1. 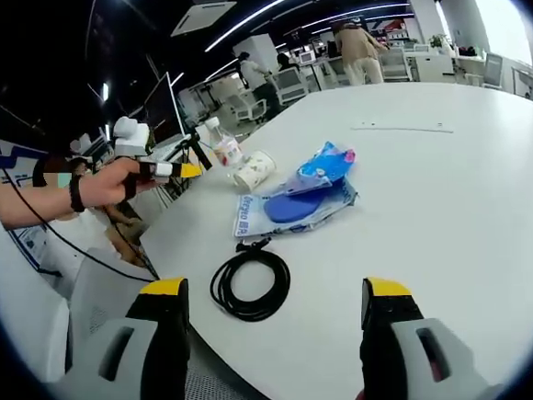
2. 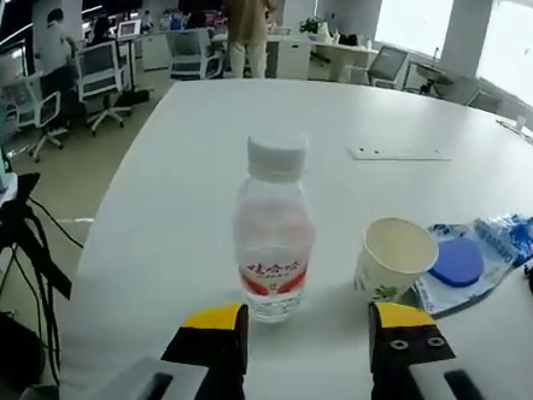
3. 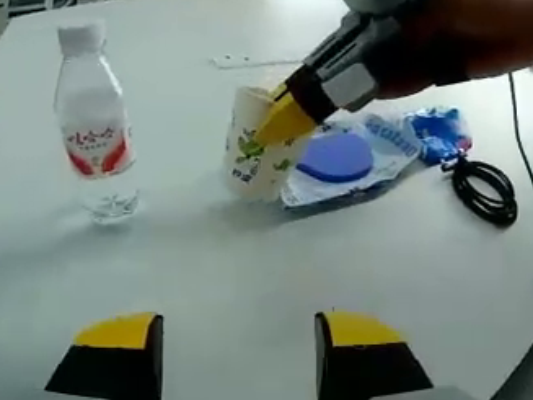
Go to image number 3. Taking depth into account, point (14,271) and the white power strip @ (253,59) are 20 inches apart.
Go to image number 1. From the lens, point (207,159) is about 32 inches away.
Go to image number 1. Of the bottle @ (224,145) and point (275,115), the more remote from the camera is point (275,115).
